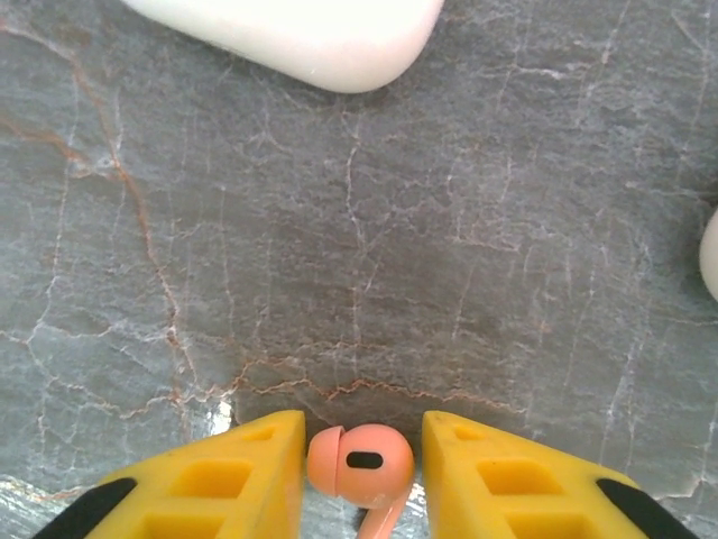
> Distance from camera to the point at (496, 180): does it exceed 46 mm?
yes
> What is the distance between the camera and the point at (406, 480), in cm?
around 8.5 cm
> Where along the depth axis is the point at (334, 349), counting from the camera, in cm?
around 9.1 cm
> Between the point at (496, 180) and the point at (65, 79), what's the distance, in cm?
around 8.6 cm
